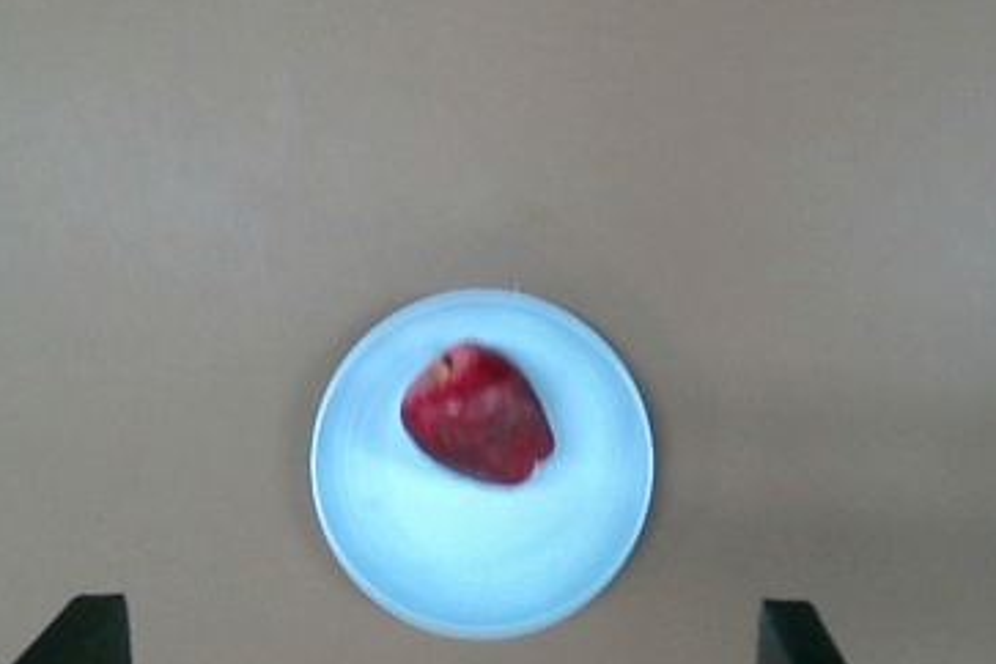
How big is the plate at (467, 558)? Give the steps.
Actual size: about 20.4 cm
Edge pixels: (481, 292), (481, 637)
Apparent size = 637 - 292 = 345 px
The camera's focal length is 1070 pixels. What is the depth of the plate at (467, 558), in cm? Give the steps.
Distance = focal length * actual size / apparent size = 1070 * 20.4 / 345 = 63.3 cm
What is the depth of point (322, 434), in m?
0.63
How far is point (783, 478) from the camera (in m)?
0.65
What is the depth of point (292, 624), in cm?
64.6
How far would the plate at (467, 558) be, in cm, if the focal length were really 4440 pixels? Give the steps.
Distance = focal length * actual size / apparent size = 4440 * 20.4 / 345 = 262.5 cm
